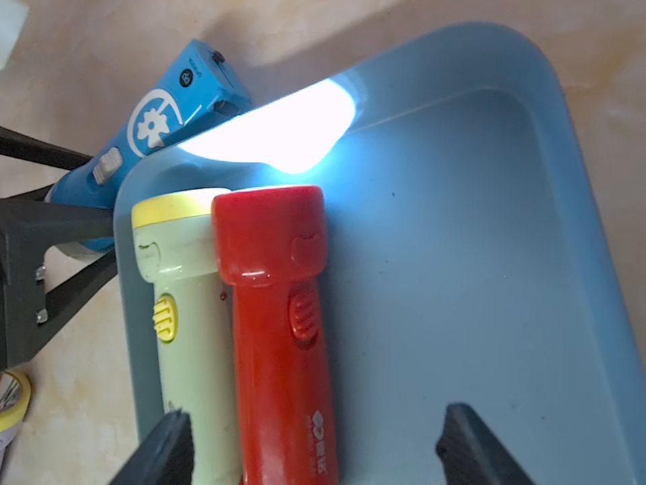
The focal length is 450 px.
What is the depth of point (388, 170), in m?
0.191
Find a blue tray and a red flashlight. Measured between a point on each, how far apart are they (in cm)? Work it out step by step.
Blue tray: at (471, 292), depth ≈ 17.1 cm
Red flashlight: at (268, 224), depth ≈ 16.9 cm
Difference in the image plane ≈ 8.0 cm
Depth difference = 17.1 − 16.9 = 0.2 cm
Total distance = √(difference in the image plane² + depth difference²) = √(8.0² + 0.2²) = 8.0 cm
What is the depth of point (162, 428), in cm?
8.6
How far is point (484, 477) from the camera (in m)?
0.075
